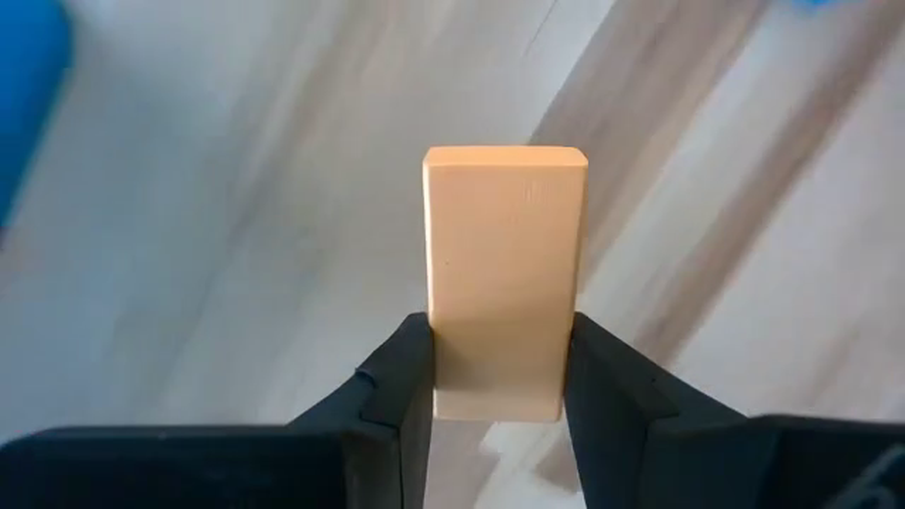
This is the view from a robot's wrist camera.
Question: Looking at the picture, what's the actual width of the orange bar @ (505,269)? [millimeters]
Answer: 29 millimeters.

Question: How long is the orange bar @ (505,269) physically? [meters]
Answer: 0.060 meters.

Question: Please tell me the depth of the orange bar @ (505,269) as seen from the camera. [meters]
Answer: 0.089 meters.

